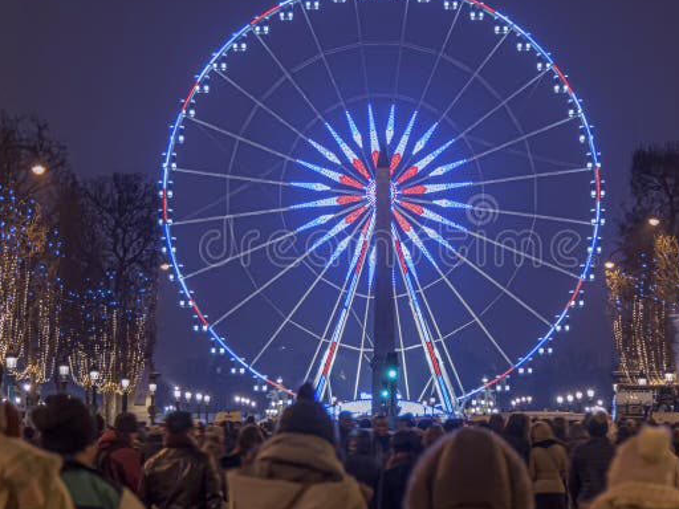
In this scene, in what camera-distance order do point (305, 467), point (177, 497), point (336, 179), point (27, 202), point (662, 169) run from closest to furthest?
point (305, 467) → point (177, 497) → point (336, 179) → point (27, 202) → point (662, 169)

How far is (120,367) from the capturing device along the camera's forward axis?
253 ft

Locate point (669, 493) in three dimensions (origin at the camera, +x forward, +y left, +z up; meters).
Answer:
(6.01, -1.31, -0.95)

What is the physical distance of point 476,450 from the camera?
6.05 meters

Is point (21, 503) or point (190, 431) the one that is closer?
point (21, 503)

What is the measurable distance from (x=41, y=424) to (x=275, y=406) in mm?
68941

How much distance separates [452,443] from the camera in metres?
6.12

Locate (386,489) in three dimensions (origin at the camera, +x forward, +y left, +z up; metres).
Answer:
(13.86, -0.43, -2.14)

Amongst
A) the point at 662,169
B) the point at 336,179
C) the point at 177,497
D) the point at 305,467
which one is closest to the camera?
the point at 305,467

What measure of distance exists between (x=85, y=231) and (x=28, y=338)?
1080cm

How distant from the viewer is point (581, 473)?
16467mm

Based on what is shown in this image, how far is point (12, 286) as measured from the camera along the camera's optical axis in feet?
178

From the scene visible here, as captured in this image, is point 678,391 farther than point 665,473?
Yes

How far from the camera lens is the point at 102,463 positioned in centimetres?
1353

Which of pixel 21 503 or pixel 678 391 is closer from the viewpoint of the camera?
pixel 21 503

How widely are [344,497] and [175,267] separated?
3462 centimetres

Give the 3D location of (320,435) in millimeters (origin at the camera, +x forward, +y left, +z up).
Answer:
(7698, 96, -913)

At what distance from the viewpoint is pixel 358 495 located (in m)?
7.04

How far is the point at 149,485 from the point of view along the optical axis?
11029 mm

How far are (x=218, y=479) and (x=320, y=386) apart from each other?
100 ft

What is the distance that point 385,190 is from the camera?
129 feet

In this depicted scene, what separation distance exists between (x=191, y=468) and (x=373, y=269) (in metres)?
29.5

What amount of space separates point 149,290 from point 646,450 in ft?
234
